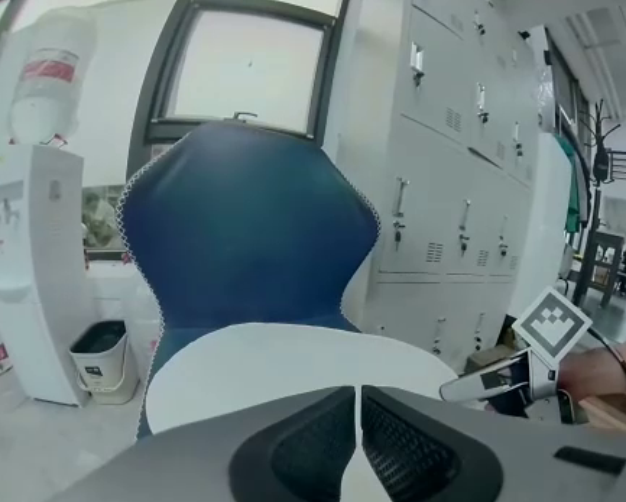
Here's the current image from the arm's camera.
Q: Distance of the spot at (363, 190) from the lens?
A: approx. 68.0 centimeters
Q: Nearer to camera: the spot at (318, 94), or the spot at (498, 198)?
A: the spot at (498, 198)
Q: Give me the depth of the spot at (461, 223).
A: approx. 67.0 centimeters
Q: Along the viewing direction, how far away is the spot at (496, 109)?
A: approx. 63.5 centimeters
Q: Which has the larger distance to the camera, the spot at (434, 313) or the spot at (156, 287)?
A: the spot at (434, 313)
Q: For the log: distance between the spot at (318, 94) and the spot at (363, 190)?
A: approx. 88.1 centimeters
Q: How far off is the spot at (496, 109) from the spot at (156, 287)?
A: approx. 122.0 centimeters
